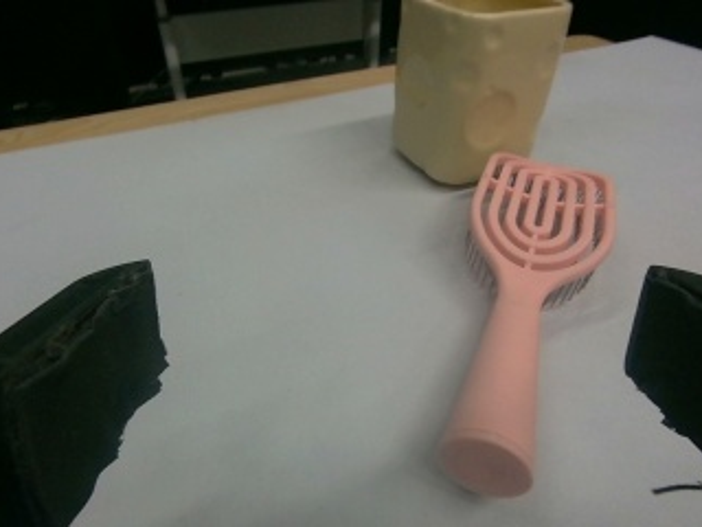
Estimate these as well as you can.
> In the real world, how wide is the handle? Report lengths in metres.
0.027 m
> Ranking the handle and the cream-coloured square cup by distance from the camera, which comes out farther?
The cream-coloured square cup
